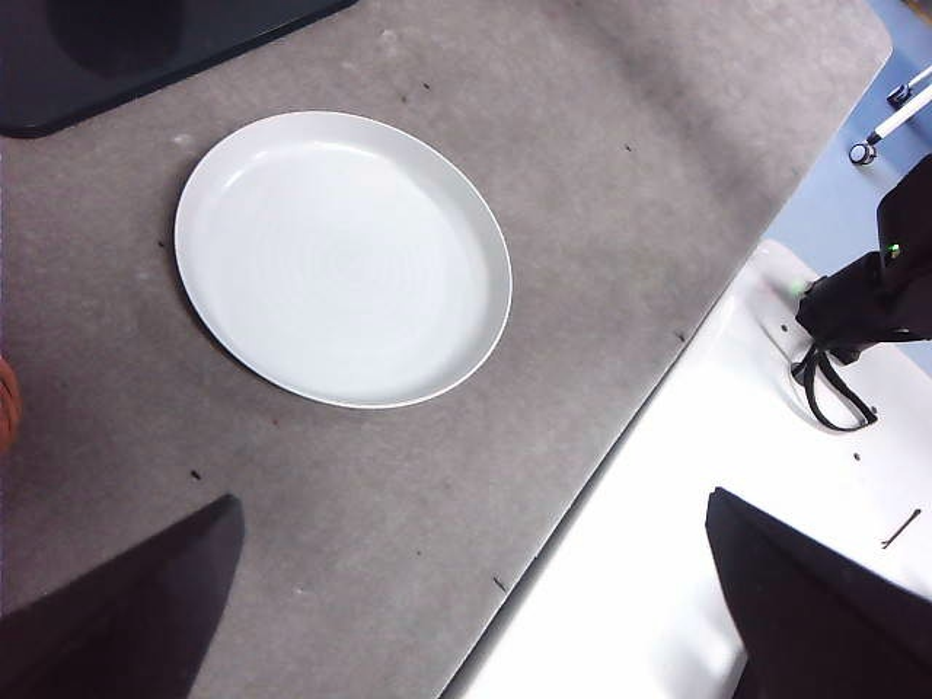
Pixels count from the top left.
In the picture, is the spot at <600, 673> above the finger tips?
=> no
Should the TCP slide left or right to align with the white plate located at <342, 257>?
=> left
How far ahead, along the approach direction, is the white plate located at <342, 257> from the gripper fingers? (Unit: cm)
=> 27.2cm
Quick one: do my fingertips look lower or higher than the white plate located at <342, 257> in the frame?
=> lower
